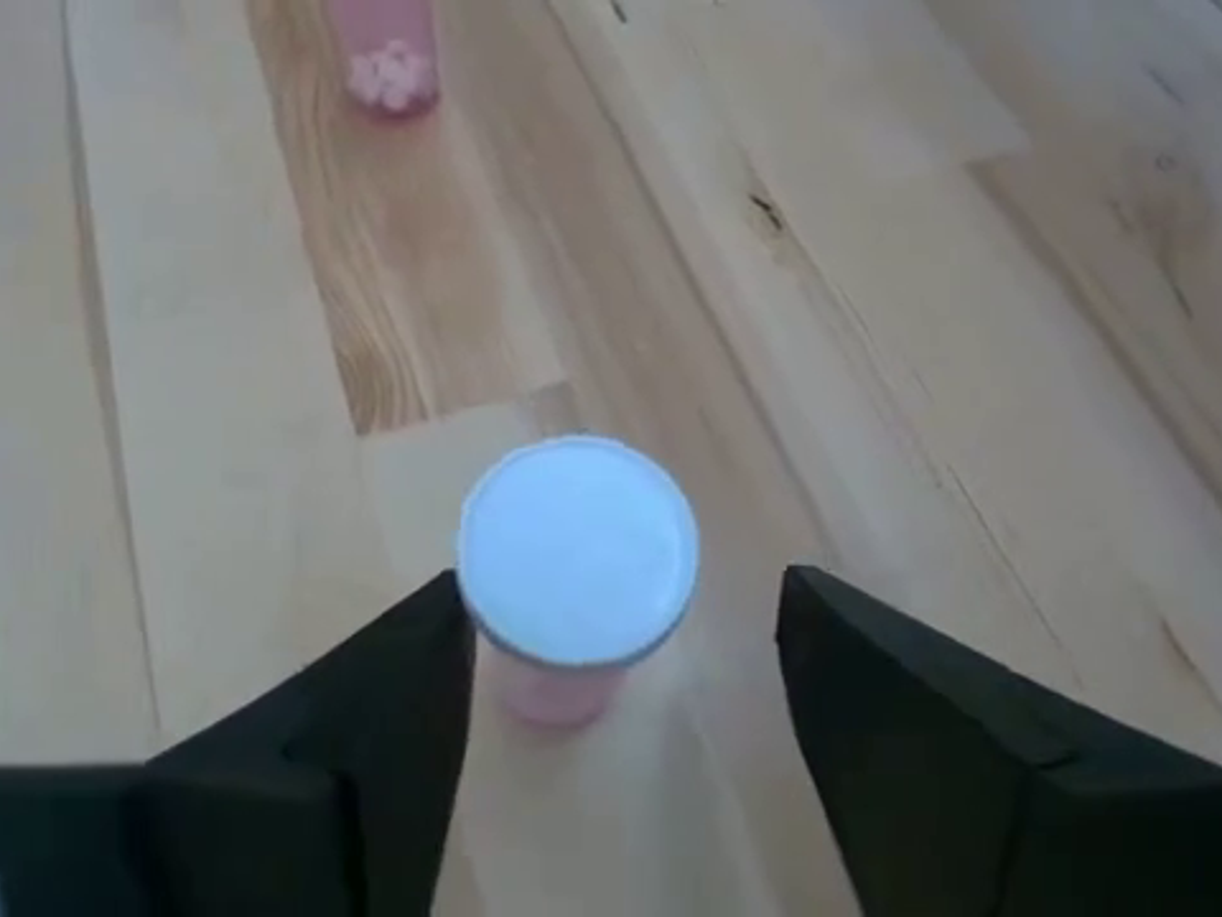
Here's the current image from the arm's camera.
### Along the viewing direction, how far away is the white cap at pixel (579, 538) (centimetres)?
Looks like 9 cm.

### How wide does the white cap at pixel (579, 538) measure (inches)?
I'd estimate 1 in.

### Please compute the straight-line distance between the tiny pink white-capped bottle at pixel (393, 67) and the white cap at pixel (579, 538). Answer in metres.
Best guess: 0.15 m.

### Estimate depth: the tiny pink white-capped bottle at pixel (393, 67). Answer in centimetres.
Approximately 20 cm.

